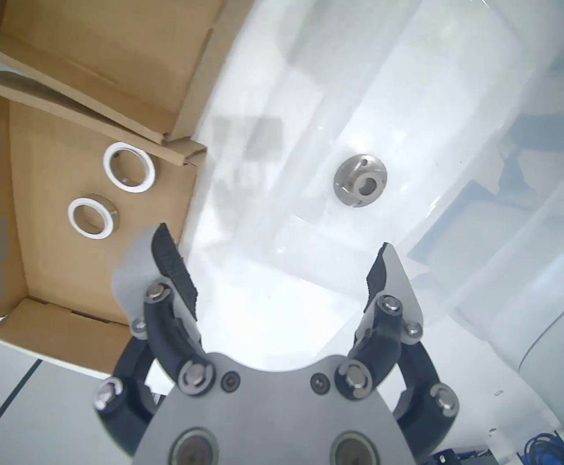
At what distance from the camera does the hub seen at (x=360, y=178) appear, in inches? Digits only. 8.1
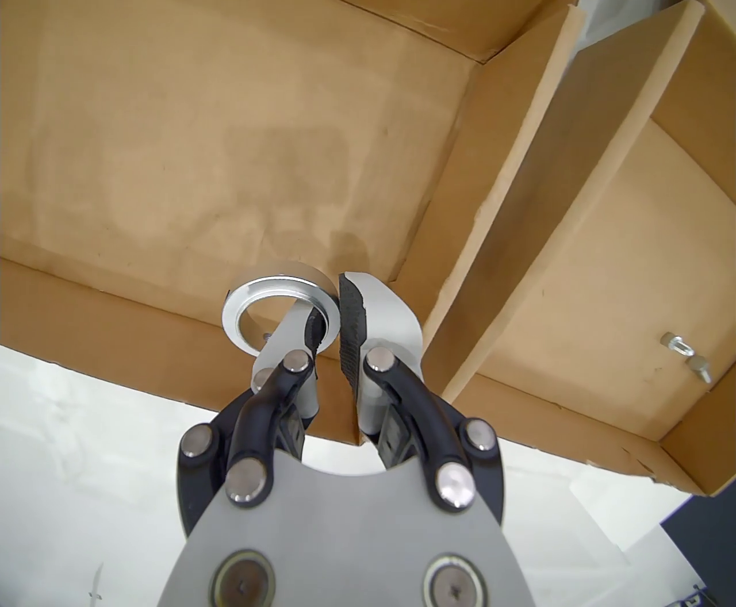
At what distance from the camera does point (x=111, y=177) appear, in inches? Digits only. 6.2
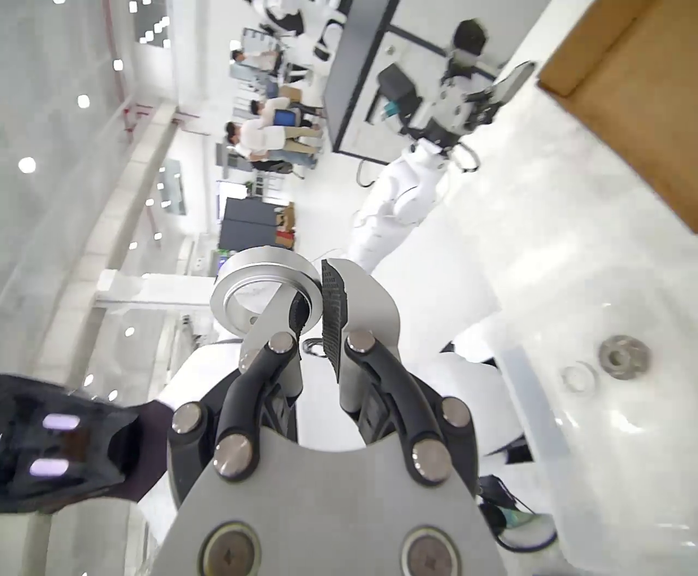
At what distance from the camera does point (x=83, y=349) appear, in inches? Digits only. 133.0
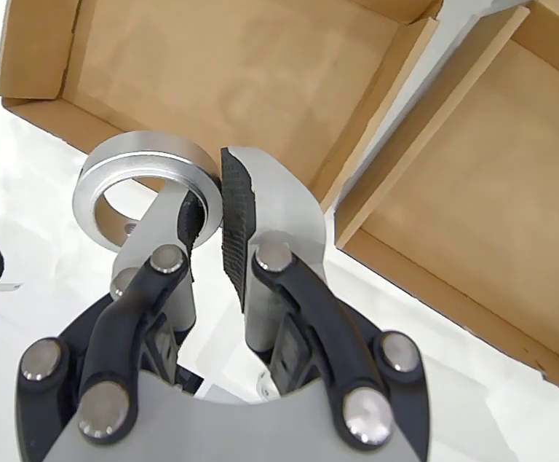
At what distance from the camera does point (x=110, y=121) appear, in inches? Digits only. 13.7
